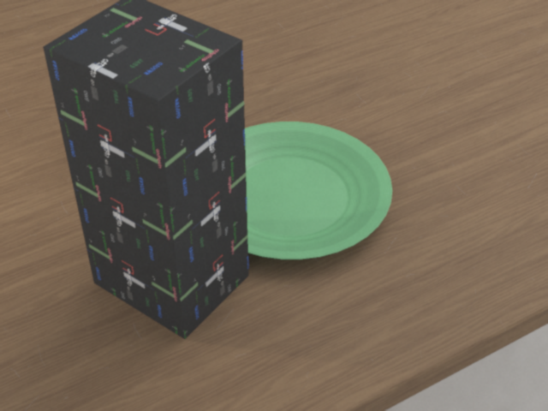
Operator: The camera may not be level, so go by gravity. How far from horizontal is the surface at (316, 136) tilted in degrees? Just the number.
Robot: 18
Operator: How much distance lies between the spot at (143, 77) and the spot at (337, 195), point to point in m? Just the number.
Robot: 0.33
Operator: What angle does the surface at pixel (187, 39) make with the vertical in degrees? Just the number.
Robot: 90
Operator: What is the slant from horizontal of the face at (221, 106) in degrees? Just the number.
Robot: 90
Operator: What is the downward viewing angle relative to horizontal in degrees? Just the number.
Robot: 44
